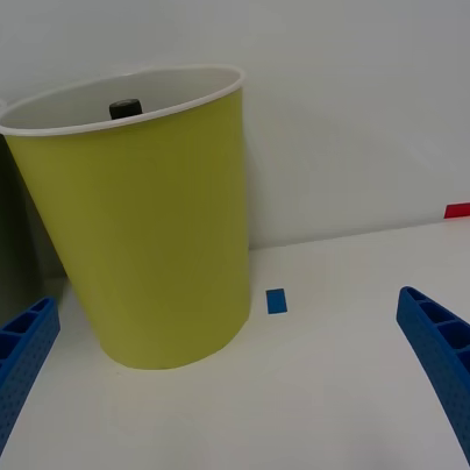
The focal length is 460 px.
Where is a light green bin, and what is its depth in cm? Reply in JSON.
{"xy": [150, 230], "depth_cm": 33.5}
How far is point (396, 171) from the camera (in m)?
0.53
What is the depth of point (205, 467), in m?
0.31
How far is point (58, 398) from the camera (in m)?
0.38
